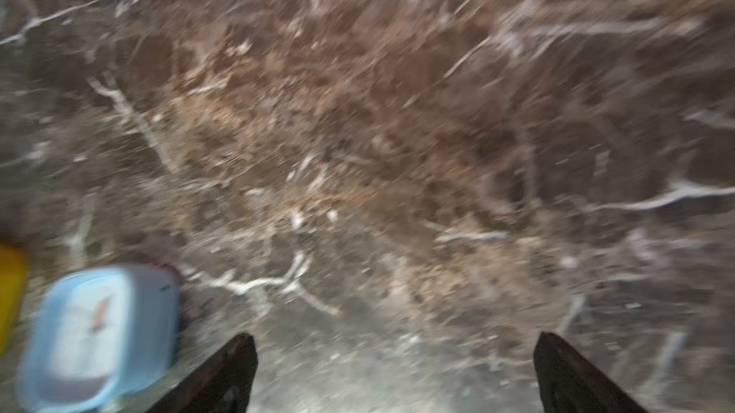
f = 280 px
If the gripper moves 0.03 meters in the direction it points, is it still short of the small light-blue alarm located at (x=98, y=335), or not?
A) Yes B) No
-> A
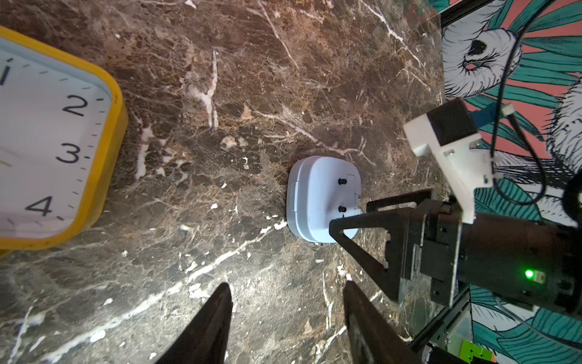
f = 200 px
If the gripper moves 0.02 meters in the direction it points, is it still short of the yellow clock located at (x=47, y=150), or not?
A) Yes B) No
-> A
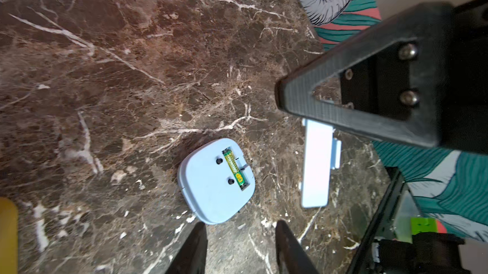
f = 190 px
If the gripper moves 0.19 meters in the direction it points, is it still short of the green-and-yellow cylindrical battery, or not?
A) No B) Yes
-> A
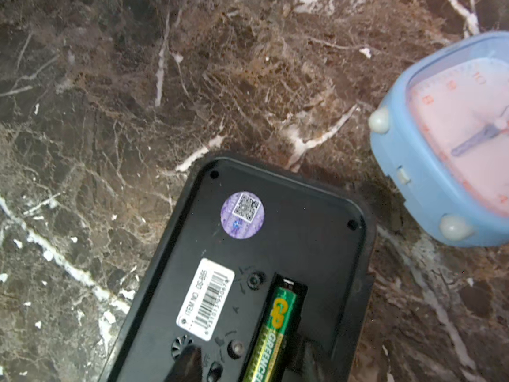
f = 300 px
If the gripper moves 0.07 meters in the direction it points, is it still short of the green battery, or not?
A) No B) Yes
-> A
